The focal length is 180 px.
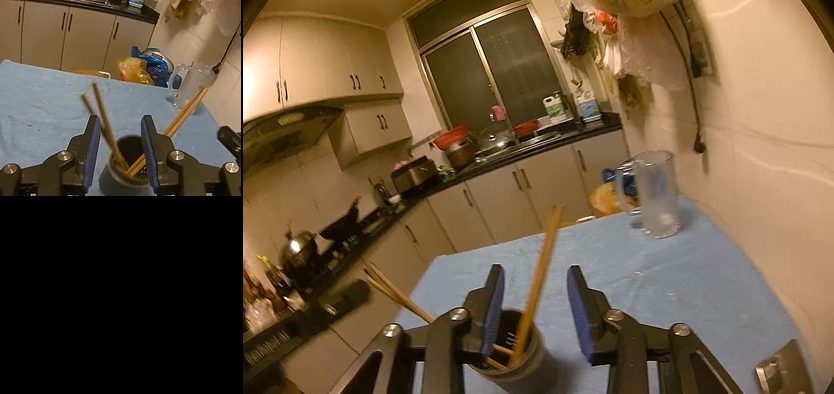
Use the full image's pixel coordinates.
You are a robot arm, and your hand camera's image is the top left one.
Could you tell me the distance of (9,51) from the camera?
1.318 meters

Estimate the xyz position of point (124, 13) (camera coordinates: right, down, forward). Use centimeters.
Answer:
(2.7, -64.9, 130.1)

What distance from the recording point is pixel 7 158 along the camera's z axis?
27.4cm

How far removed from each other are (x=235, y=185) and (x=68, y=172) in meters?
0.074

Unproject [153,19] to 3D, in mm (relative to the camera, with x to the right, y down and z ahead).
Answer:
(270, -630, 1372)

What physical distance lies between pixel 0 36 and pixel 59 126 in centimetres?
133.2

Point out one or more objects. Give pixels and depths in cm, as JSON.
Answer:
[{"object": "blue-clothed table", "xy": [10, 113], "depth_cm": 35.4}, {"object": "dark round holder", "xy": [122, 175], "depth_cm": 23.4}]

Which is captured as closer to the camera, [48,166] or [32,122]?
[48,166]

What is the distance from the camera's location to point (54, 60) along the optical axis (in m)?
1.454

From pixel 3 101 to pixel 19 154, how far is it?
155 millimetres

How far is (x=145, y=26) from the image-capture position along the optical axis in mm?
1396

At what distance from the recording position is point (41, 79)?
1.589ft

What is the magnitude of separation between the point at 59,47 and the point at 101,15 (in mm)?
426

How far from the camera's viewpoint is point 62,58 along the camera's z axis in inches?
57.21

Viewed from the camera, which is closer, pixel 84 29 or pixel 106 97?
pixel 106 97

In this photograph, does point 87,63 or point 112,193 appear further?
point 87,63

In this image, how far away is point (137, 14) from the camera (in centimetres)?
134.0

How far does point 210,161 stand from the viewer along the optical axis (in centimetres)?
40.6
